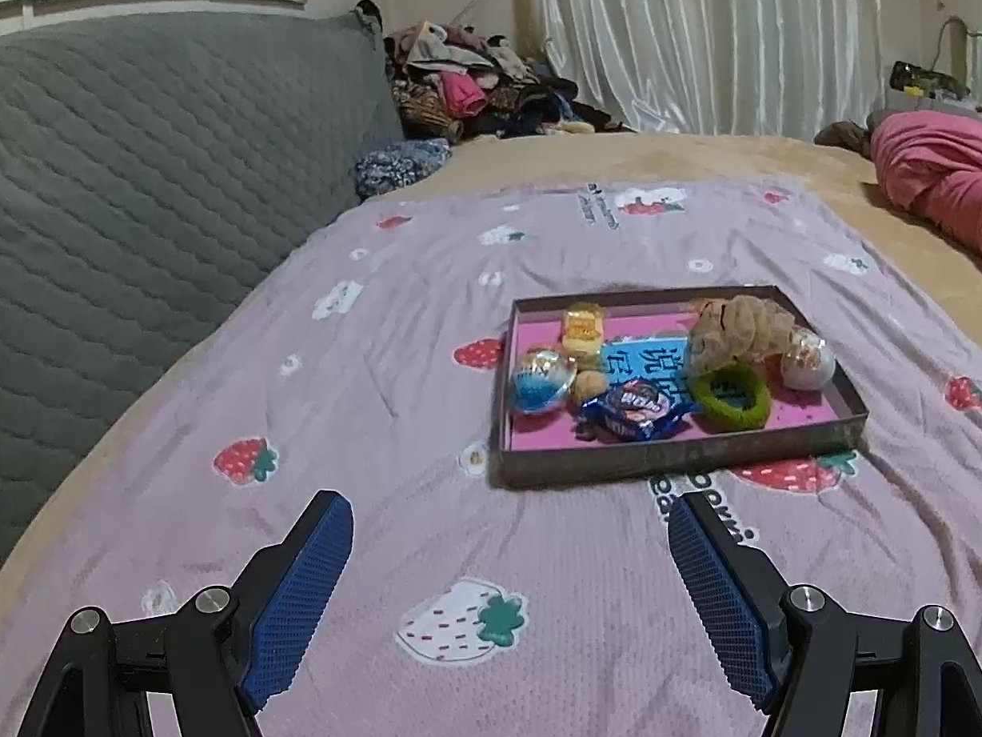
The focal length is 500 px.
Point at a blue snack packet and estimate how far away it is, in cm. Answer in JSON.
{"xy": [632, 411], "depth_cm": 37.8}
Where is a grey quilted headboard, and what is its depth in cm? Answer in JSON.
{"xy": [116, 242], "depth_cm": 49.7}
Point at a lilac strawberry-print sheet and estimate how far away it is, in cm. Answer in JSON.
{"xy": [512, 682], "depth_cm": 23.0}
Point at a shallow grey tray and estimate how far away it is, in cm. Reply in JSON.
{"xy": [600, 462], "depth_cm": 35.5}
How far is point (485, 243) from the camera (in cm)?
73.5
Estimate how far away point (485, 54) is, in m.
1.795
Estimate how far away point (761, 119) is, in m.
2.323
